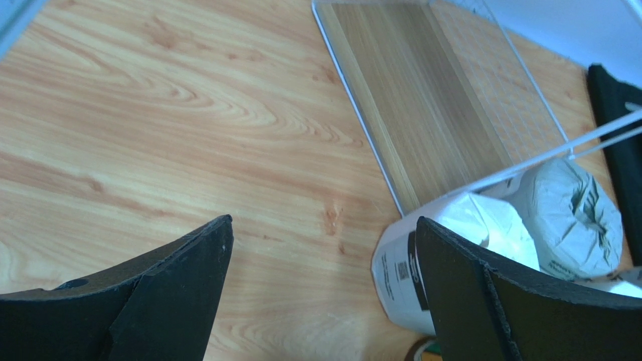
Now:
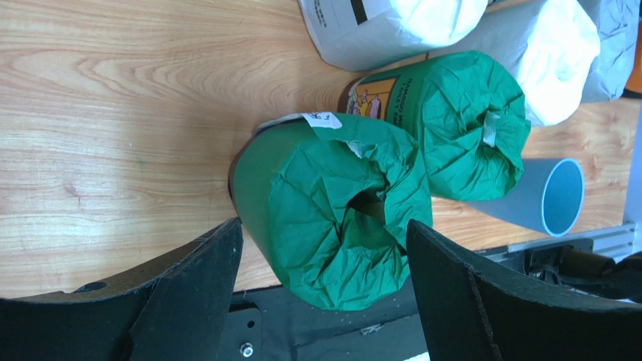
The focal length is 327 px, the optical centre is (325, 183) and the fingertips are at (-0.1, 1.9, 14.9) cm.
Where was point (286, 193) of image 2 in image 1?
out of view
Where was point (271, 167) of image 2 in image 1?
out of view
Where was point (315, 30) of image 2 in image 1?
[384, 298]
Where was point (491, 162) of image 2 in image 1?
out of view
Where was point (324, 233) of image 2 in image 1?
out of view
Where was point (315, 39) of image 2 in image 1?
[383, 303]
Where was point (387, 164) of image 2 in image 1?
out of view
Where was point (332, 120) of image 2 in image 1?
out of view
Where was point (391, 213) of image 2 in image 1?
out of view
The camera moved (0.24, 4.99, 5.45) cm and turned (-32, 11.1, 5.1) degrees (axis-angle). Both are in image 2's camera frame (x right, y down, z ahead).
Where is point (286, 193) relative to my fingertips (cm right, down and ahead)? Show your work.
In image 1: out of view, so can't triangulate
Depth ≈ 16.8 cm
Right of the camera = (x − centre x) × depth / focal length = (286 − 325) × 16.8 / 327 = -2.0 cm
Down from the camera = (y − centre y) × depth / focal length = (193 − 183) × 16.8 / 327 = 0.5 cm
From the fingertips = (right, down, depth) − fingertips = (-2.0, 0.5, 16.8) − (-0.1, 1.9, 14.9) = (-1.9, -1.4, 1.9) cm
Would the fingertips close on that exact spot? no
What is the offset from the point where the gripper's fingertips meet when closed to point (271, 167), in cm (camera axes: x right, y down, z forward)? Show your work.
In image 1: out of view, so can't triangulate
Depth ≈ 17.3 cm
Right of the camera = (x − centre x) × depth / focal length = (271 − 325) × 17.3 / 327 = -2.9 cm
Down from the camera = (y − centre y) × depth / focal length = (167 − 183) × 17.3 / 327 = -0.8 cm
From the fingertips = (right, down, depth) − fingertips = (-2.9, -0.8, 17.3) − (-0.1, 1.9, 14.9) = (-2.8, -2.7, 2.4) cm
Would the fingertips close on that exact spot? no
